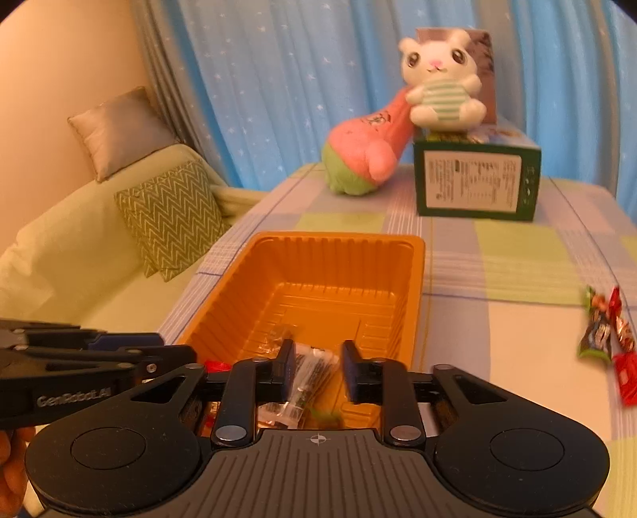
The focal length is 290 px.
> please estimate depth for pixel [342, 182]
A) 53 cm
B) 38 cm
A)
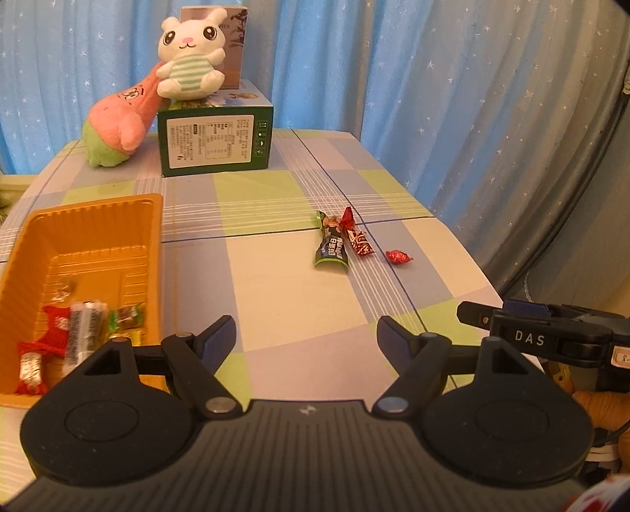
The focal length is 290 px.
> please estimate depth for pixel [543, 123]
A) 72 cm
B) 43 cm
A)
